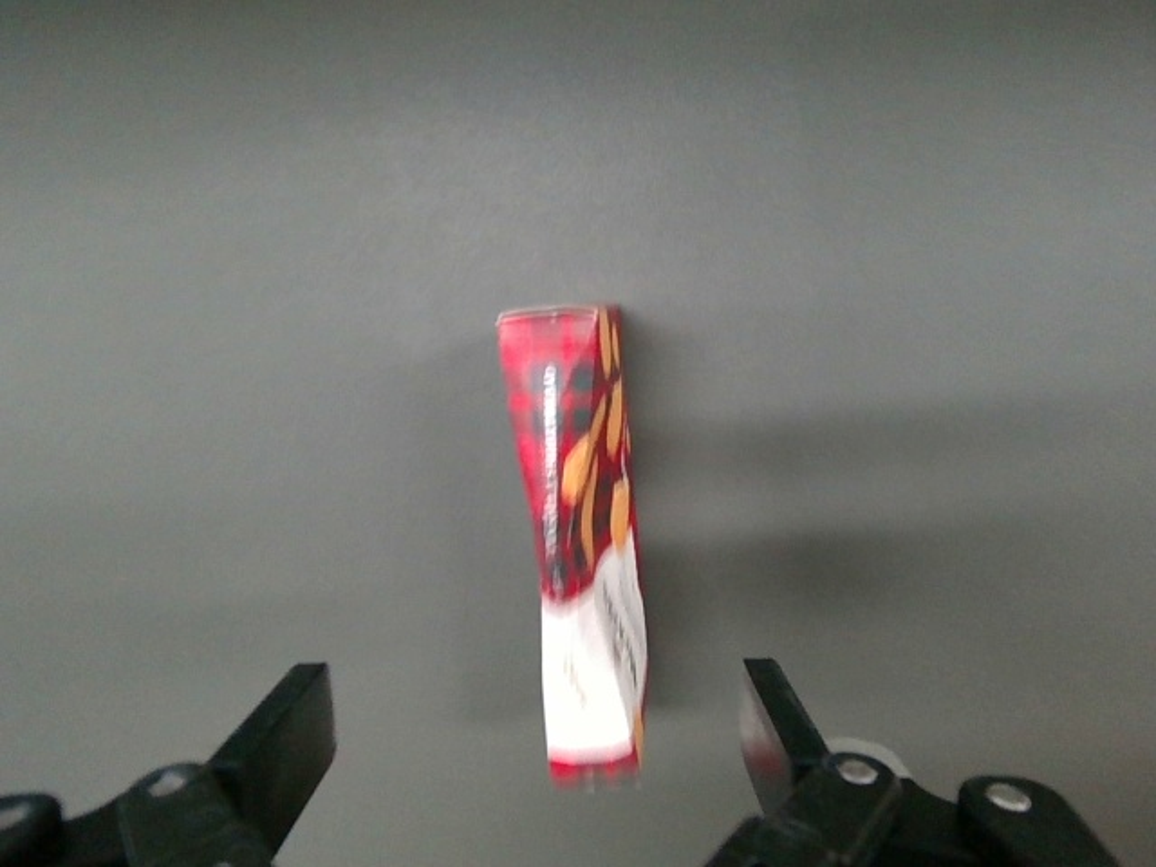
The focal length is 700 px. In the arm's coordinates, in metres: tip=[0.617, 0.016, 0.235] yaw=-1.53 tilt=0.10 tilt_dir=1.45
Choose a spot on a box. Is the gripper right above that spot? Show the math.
Box: pixel (586, 540)
Going straight down, the gripper lands at: (580, 528)
Offset right in the image ~ 0.002 m
Offset up in the image ~ -0.008 m
Image right, in the arm's axes = (cos(yaw), sin(yaw)) = (cos(-1.53), sin(-1.53)) = (0.041, -0.999)
Image up, in the arm's axes = (-sin(yaw), cos(yaw)) = (0.999, 0.041)
Move = offset right * image right + offset up * image up = 0.002 * (0.041, -0.999) + (-0.008) * (0.999, 0.041) = (-0.008, -0.002) m
Goal = tip + move = (0.617, 0.016) + (-0.008, -0.002) = (0.609, 0.014) m
Distance to move = sqrt((-0.008)**2 + (-0.002)**2) = 0.008 m
Lined up (within 0.02 m)? 0.008 < 0.02, so yes
